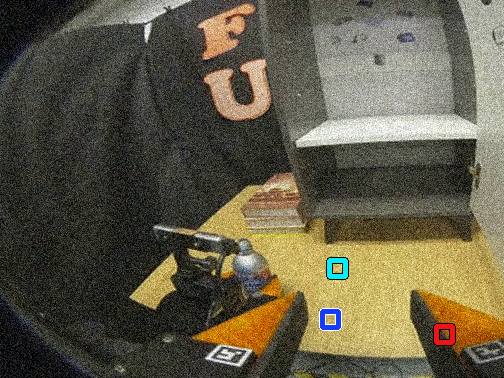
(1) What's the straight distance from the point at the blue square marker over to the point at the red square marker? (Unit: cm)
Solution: roughly 40.3 centimetres
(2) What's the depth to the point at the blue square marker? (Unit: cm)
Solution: roughly 40.2 centimetres
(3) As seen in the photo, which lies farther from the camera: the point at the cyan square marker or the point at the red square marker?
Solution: the point at the cyan square marker
